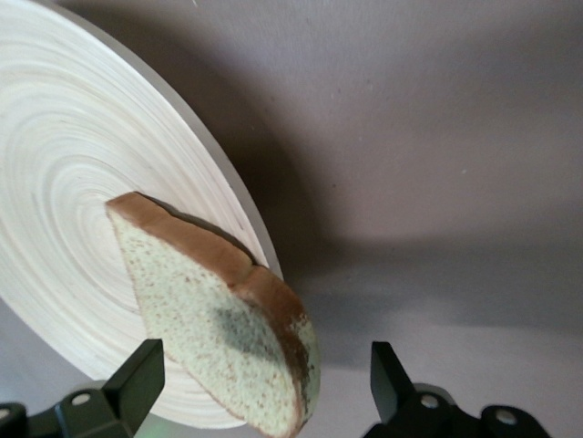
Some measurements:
The surface at column 69, row 346 is at a depth of 0.312m.
Of the surface at column 290, row 302 and the surface at column 143, row 173, the more remote from the camera is the surface at column 143, row 173.
The distance between the camera and the surface at column 254, row 76 comes out to 0.163m.
In this image, the depth of the surface at column 274, row 371 is roughly 0.152m.
The estimated depth of the surface at column 429, row 242 from the camera is 0.164m.
The estimated depth of the surface at column 500, row 310 from the camera is 0.165m.
